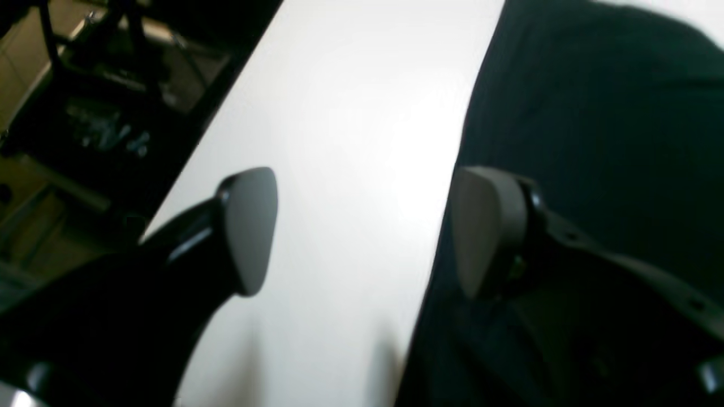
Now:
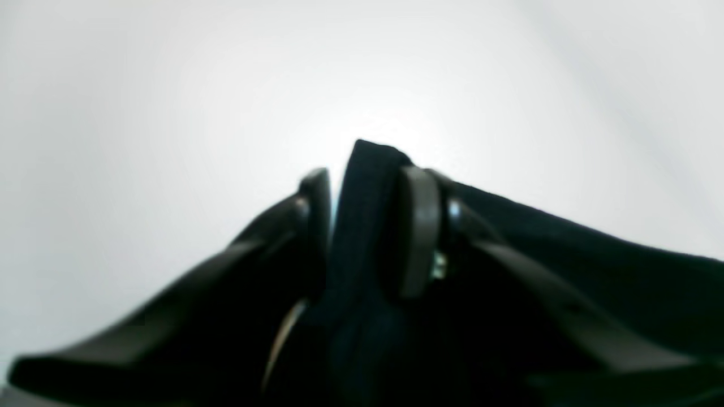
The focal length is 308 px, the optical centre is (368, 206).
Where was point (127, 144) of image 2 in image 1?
[392, 26]
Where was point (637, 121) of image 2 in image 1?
out of view
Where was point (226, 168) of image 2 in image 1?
[432, 29]
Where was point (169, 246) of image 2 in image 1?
[414, 55]
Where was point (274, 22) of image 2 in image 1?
out of view
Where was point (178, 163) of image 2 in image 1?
[413, 30]
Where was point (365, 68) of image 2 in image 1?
out of view
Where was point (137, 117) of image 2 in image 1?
[394, 17]
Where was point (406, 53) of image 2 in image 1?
out of view
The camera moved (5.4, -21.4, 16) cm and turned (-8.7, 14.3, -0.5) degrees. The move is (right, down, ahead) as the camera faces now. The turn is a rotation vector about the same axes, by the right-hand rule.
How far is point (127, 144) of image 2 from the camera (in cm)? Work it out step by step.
Same point in image 1: (392, 26)
Lens distortion: small
Corrected for the turn = (392, 26) rotated by (8.7, -14.3, 0.5) degrees = (315, -46)
Disparity in y = -46 − 144 = -190 px
Pixels from centre = -46 − 206 = -252 px
Depth = (focal length × move down − pixels from centre × move ahead) ÷ disparity = (308 × (-21.4) − (-252) × 16) ÷ (-190) = (-6591.2 − (-4032)) ÷ (-190) = -2559.2 ÷ (-190) = 13.5 cm
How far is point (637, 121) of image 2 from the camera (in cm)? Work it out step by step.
Same point in image 1: out of view, so can't triangulate
Depth by eye ≈ 16.0 cm
